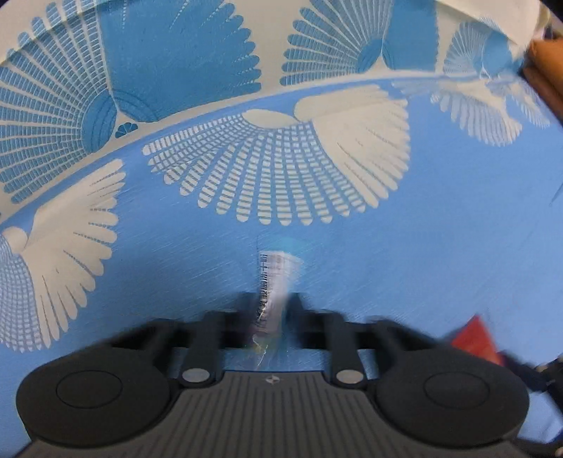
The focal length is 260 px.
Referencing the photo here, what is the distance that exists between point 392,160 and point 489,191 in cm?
12.2

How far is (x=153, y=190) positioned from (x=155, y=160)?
1.16 inches

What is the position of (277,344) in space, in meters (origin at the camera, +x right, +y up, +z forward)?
(0.002, -0.065, 0.147)

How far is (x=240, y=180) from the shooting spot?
0.655 ft

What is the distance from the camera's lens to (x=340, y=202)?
194 mm

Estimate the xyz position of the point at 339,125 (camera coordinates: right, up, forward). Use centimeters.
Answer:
(6.1, 10.3, 22.7)

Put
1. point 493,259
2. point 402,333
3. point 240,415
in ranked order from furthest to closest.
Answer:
1. point 493,259
2. point 402,333
3. point 240,415

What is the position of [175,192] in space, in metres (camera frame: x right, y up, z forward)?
(-0.079, 0.034, 0.194)

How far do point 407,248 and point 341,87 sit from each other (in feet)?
0.625

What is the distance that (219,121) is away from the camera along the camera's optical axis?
222 millimetres

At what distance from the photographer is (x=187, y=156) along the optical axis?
0.206 metres

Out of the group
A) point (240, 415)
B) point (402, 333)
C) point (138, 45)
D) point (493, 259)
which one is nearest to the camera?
point (240, 415)

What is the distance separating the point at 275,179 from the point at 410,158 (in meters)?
0.132

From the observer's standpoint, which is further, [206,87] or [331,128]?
[331,128]

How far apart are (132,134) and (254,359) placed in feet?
0.683

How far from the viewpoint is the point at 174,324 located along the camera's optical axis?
85mm

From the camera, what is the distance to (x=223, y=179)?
0.200 m

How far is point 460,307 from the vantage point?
0.159 m

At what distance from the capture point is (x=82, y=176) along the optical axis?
7.59 inches

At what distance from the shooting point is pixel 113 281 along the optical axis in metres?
0.166

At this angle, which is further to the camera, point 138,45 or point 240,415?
point 138,45

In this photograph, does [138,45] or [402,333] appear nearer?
[402,333]

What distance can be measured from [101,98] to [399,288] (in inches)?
10.78
